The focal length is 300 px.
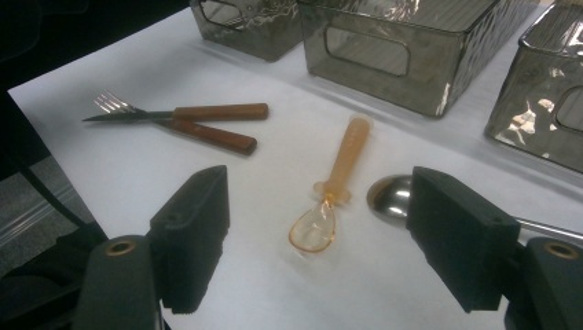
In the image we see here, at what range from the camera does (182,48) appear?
41.8 cm

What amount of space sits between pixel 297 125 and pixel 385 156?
0.277 feet

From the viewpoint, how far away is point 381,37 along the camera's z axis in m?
0.235

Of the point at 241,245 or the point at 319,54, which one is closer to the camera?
the point at 241,245

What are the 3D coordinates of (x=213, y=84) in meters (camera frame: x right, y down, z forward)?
(-0.089, -0.093, 0.345)

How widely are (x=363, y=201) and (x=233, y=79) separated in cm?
21.9

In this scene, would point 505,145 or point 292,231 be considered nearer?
point 292,231

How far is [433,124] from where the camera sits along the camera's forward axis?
251 mm

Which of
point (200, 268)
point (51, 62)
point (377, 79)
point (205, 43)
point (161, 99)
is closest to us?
point (200, 268)

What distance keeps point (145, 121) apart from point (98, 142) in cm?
5.0

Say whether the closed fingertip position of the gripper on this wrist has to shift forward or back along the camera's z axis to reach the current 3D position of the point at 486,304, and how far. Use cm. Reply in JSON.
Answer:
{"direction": "back", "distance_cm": 4.1}

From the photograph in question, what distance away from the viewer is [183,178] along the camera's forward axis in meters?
0.254

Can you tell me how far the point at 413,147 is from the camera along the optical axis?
0.780 feet

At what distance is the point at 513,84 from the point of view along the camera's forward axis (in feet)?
0.637

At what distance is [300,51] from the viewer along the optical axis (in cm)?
36.4

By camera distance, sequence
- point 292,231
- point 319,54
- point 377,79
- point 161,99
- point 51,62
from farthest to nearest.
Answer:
point 51,62 → point 161,99 → point 319,54 → point 377,79 → point 292,231

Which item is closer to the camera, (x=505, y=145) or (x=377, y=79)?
(x=505, y=145)

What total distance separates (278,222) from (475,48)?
0.200m

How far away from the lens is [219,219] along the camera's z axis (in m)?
0.090

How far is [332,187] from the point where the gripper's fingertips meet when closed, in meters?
0.101

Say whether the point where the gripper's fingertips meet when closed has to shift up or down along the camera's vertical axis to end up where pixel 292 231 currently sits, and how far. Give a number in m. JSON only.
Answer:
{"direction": "down", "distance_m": 0.035}

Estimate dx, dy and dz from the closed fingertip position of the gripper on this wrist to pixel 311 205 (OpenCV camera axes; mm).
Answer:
(6, 23, 104)

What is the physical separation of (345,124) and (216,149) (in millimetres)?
119

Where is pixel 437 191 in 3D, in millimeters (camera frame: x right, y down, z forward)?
(41, 7, 83)

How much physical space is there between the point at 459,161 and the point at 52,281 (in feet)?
1.176

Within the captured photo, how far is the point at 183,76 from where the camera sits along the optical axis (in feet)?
1.208

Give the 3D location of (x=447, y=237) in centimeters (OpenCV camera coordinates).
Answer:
(4.2, 1.9, 7.9)
